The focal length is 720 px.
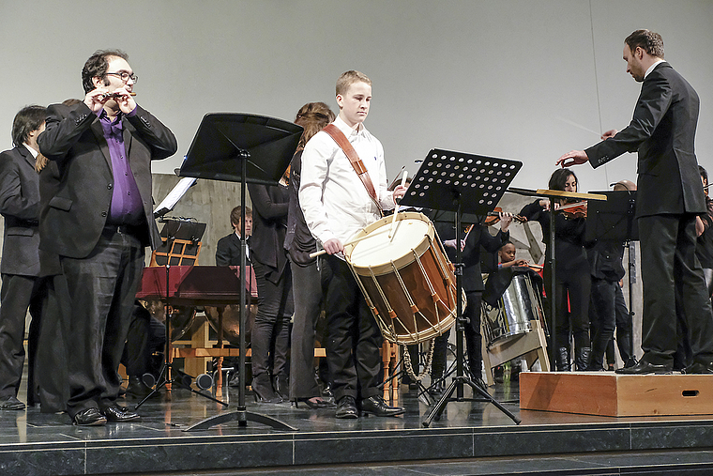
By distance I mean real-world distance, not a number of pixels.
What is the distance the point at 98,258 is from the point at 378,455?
148 centimetres

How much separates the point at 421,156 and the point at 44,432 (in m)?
6.01

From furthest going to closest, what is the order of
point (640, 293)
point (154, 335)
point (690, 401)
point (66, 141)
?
point (640, 293) > point (154, 335) > point (690, 401) > point (66, 141)

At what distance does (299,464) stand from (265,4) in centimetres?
608

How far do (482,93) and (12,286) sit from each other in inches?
234

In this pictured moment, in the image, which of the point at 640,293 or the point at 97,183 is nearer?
the point at 97,183

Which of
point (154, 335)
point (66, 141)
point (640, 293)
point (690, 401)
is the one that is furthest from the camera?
point (640, 293)

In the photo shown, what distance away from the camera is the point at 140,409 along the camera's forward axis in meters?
3.91

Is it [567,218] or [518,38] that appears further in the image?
[518,38]

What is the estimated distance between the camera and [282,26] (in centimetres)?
782

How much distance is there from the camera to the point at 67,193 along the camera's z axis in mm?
3174

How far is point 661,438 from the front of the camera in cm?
329

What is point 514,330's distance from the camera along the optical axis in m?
5.80

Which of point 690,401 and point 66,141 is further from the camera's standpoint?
point 690,401

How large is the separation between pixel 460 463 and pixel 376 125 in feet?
18.7

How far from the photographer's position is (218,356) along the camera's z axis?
5059 millimetres

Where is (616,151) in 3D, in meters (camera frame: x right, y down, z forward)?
(1.39, -0.46, 3.85)

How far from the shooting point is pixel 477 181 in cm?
341

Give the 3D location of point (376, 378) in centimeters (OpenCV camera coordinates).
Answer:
(10, 71, 361)

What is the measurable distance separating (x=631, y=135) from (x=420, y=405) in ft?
6.20

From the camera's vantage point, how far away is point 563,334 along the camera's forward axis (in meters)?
6.15

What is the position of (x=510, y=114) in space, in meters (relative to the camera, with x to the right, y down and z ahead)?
(1.86, -1.49, 8.67)

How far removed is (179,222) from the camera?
227 inches
